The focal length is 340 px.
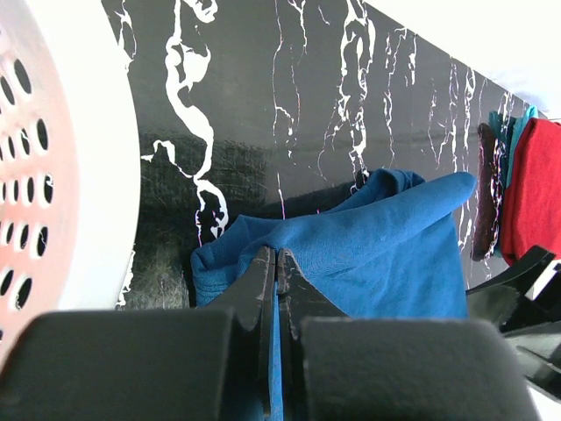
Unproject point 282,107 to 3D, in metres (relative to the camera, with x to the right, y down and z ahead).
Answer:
(0.000, -0.064, 0.206)

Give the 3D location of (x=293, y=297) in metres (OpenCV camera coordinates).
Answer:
(0.003, 0.022, 0.091)

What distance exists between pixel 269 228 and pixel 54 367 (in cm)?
15.7

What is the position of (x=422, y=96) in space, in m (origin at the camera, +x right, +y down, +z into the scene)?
(0.131, -0.110, 0.317)

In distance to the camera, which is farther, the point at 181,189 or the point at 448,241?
the point at 448,241

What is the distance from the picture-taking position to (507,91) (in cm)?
47.3

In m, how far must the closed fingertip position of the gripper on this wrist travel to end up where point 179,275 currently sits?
0.055

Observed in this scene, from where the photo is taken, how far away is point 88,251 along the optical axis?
0.064m

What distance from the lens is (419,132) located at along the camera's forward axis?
31.8 centimetres

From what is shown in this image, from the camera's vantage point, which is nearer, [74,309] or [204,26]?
[74,309]

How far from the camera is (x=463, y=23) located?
0.935 feet

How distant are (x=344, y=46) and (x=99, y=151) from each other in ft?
0.722

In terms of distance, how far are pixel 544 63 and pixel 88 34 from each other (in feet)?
1.528

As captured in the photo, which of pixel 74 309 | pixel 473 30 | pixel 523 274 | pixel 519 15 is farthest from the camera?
pixel 523 274

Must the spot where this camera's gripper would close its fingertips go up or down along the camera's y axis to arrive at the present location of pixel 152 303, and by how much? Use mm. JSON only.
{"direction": "down", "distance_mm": 23}

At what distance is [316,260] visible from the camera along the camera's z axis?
0.589ft

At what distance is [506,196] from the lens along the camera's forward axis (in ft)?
1.604

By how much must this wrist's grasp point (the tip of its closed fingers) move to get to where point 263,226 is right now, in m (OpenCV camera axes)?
(-0.008, -0.012, 0.038)

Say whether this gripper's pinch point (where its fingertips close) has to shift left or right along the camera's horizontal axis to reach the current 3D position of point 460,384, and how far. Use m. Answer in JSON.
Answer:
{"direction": "right", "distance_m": 0.018}

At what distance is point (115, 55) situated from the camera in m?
0.064

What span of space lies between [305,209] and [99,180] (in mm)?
169

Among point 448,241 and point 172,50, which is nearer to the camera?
point 172,50

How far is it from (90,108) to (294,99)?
164mm

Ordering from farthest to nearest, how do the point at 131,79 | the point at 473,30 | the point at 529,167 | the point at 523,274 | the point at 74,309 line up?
the point at 529,167
the point at 523,274
the point at 473,30
the point at 131,79
the point at 74,309

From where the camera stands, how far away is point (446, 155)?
360 millimetres

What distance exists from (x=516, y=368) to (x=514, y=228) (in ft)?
1.755

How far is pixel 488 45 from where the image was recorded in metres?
0.328
